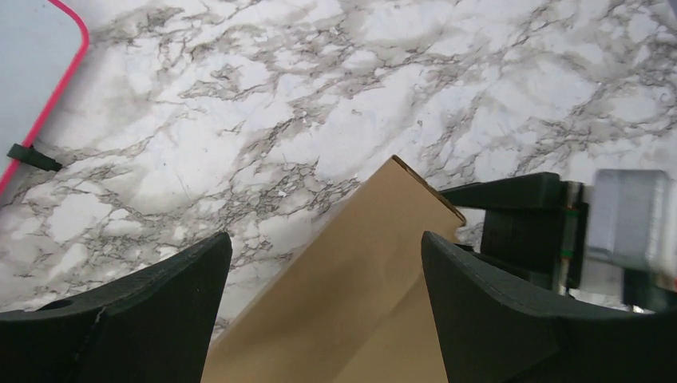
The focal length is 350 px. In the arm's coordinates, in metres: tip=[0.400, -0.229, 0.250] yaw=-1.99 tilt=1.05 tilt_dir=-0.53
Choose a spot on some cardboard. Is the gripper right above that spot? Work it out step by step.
Cardboard: at (337, 323)
Spot straight below the gripper: (310, 243)
Error right in the image ≈ 0.015 m
Error up in the image ≈ -0.046 m
Image right, in the arm's axes = (cos(yaw), sin(yaw)) = (cos(-1.99), sin(-1.99)) = (-0.407, -0.913)
Image up, in the arm's axes = (-sin(yaw), cos(yaw)) = (0.913, -0.407)
Move = error right × image right + error up × image up = 0.015 × (-0.407, -0.913) + (-0.046) × (0.913, -0.407) = (-0.048, 0.005) m
Goal = tip + move = (0.400, -0.229) + (-0.048, 0.005) = (0.352, -0.224) m
Length of the move = √((-0.048)² + 0.005²) = 0.048 m
Lined up (within 0.02 m)? 0.048 ≥ 0.02, so no
